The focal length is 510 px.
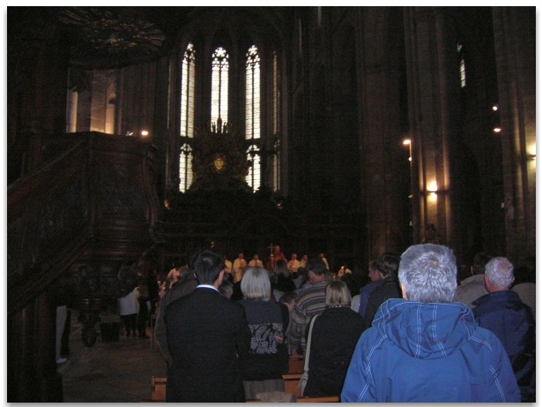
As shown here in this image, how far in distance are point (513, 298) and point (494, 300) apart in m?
0.11

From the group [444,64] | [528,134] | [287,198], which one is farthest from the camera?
[287,198]

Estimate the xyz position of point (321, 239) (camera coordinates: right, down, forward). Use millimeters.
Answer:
(2060, 1482, 20719)

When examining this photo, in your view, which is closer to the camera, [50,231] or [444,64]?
[50,231]

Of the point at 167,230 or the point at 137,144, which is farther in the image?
the point at 167,230

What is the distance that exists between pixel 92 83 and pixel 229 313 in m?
9.85

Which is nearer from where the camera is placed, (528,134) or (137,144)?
(137,144)

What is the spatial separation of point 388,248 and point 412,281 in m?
16.8

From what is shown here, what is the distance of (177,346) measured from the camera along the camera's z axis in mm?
2537

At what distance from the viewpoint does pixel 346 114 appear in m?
23.0

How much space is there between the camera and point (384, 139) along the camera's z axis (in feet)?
60.4

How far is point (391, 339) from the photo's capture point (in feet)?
5.48

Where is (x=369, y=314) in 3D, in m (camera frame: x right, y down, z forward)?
(0.73, 0.82, 3.74)

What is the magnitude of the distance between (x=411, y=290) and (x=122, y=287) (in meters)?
2.64

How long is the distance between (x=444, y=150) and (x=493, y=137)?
17.7 feet

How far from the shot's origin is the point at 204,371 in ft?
8.22

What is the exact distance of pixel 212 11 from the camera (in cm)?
3622

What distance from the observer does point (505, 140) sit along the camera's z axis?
444 inches

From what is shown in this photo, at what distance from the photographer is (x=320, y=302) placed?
4.02 meters

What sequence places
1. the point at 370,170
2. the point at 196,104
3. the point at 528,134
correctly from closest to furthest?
the point at 528,134, the point at 370,170, the point at 196,104

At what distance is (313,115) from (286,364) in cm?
2410

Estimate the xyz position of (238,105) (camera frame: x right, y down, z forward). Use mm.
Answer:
(-2505, -7515, 38812)

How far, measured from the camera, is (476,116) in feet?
62.2
